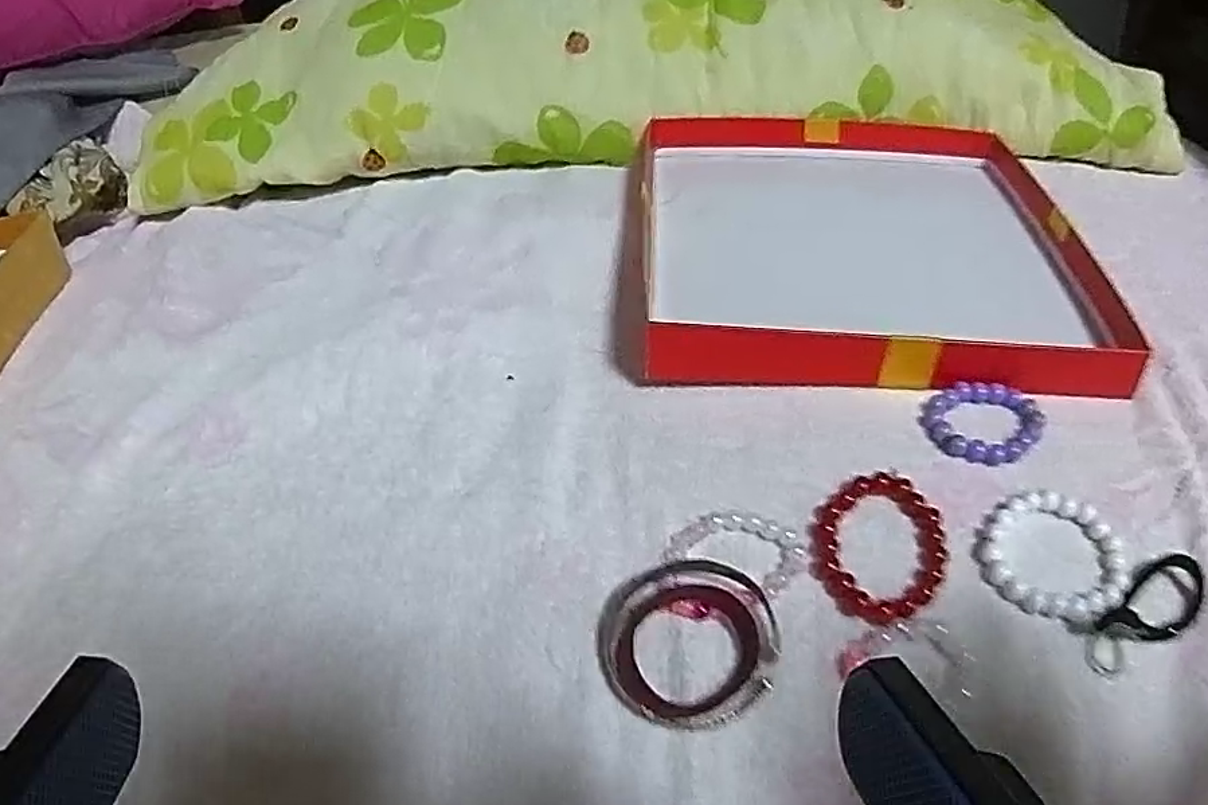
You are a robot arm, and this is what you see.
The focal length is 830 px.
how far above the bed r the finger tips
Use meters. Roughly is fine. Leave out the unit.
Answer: 0.14
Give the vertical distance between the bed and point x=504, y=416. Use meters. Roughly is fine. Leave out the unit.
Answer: 0.00
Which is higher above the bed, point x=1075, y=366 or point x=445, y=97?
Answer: point x=445, y=97
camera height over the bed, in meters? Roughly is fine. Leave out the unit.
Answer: 0.26
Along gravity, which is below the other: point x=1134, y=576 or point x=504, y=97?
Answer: point x=1134, y=576
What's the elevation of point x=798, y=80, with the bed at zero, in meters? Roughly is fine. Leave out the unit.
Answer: 0.04
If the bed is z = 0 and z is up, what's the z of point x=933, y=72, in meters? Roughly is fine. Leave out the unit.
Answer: 0.05
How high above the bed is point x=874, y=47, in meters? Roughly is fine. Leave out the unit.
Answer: 0.06
